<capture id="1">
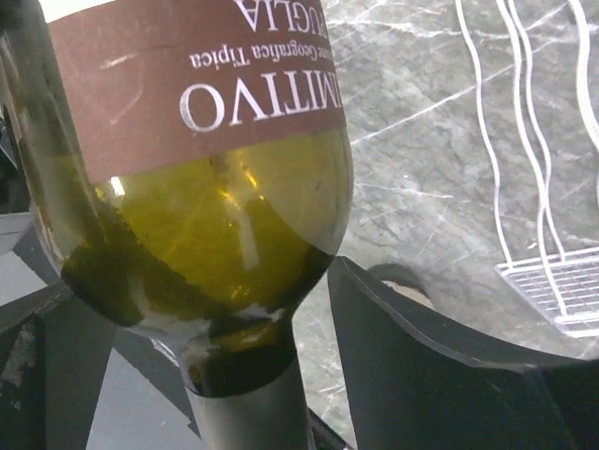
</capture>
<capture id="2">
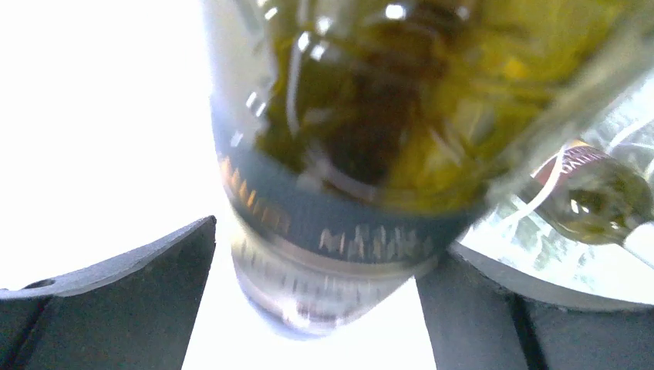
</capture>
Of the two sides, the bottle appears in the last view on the right.
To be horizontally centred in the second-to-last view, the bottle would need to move right.
